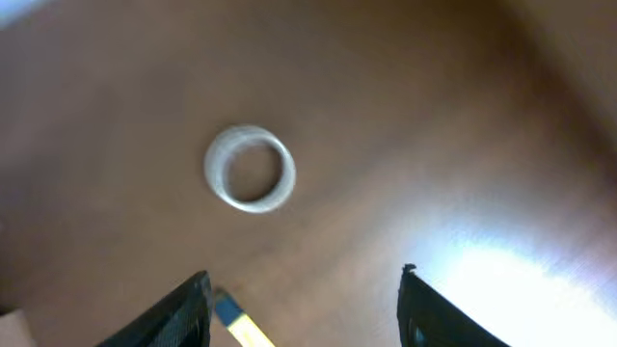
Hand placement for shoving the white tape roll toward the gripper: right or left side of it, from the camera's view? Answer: left
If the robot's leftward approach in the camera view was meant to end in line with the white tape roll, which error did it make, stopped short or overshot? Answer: stopped short
